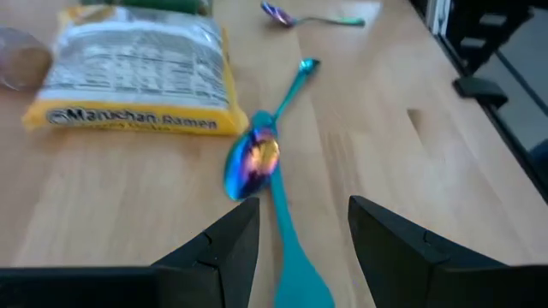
### gripper to the iridescent spoon at (253, 162): go left or go right?
1) right 2) left
2)

### How far is the teal utensil at (287, 231) from me, looking through this camera?
1) 0.18 metres 2) 0.33 metres
1)

### How far must the end effector travel sideways and vertically to aim directly at the teal utensil at (287, 231)?
1) left: 0.00 metres, down: 0.05 metres 2) left: 0.00 metres, up: 0.05 metres
1)

### How far ahead of the fingertips is the iridescent spoon at (253, 162), measured along the gripper's pointing direction?
1) 0.04 metres 2) 0.07 metres 3) 0.02 metres
2)

